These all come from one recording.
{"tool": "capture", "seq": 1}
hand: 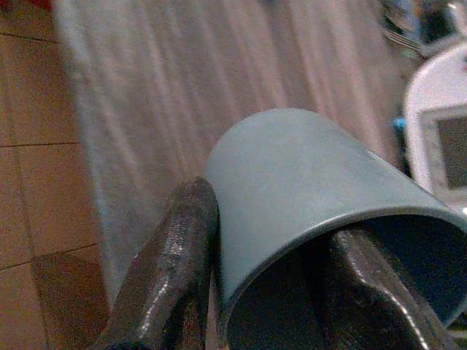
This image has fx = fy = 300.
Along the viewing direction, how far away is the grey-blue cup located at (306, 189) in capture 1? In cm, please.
6.6

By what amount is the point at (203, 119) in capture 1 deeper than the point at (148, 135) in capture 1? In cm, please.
2.4

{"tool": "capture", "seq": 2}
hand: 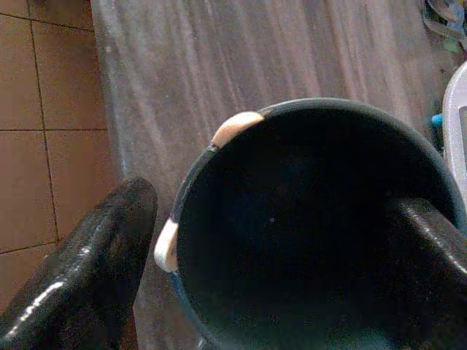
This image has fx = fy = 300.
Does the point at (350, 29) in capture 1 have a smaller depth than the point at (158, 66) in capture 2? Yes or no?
no

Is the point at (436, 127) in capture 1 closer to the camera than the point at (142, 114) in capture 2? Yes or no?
no

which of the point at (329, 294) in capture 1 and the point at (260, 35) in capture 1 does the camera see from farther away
point at (260, 35) in capture 1

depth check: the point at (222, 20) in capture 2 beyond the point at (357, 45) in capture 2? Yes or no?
no

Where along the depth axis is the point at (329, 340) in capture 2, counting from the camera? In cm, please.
8.8

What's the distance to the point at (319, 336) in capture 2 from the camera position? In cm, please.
9.0

